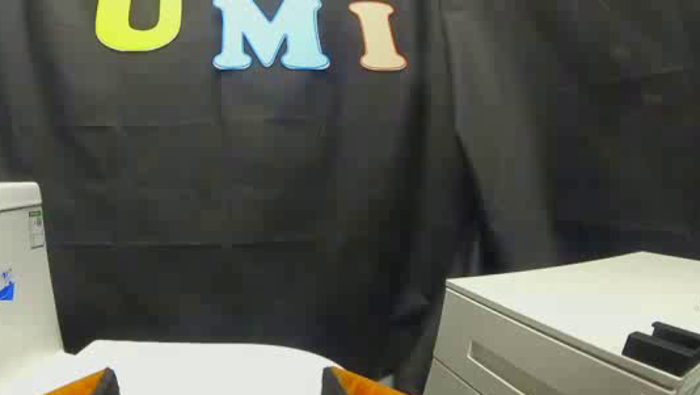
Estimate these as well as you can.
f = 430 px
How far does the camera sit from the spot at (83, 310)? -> 100.3 centimeters
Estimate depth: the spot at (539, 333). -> 44.7 centimeters
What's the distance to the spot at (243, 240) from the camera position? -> 116.0 centimeters
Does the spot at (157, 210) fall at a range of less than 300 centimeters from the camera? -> Yes
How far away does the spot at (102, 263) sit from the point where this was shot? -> 102.3 centimeters
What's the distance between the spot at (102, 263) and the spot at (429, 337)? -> 102.8 centimeters
